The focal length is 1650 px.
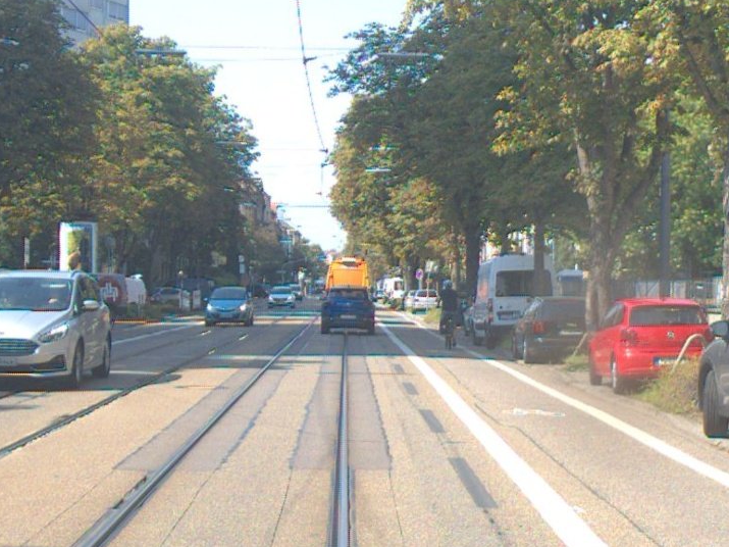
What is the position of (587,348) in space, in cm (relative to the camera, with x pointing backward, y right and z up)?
(-3155, 429, -138)

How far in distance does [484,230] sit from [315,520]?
166 ft

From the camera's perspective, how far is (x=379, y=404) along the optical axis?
67.3 feet

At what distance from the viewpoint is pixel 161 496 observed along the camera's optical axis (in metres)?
11.7

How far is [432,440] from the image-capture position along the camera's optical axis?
1606 cm

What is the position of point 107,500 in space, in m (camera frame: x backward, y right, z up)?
(-11.50, -1.78, -1.51)

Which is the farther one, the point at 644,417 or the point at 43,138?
the point at 43,138

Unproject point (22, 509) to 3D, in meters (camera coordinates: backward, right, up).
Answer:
(-10.88, -2.24, -1.48)

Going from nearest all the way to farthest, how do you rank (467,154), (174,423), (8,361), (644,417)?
(174,423) → (644,417) → (8,361) → (467,154)

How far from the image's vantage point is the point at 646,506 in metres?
11.5

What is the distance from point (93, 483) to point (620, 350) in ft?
47.6

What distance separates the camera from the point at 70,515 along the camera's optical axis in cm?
1059

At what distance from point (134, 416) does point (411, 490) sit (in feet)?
22.1

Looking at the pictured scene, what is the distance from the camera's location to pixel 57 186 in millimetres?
68898

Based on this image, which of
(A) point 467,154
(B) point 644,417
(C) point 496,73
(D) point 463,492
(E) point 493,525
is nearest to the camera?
(E) point 493,525

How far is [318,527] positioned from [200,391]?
12628 millimetres

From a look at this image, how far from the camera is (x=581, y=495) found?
39.8ft

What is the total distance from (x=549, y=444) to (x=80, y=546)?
7.32m

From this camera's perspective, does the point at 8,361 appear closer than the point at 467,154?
Yes

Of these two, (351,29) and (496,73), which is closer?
(496,73)

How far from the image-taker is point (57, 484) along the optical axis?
12.3m

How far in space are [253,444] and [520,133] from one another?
69.8 ft

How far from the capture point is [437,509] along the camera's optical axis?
1119 cm
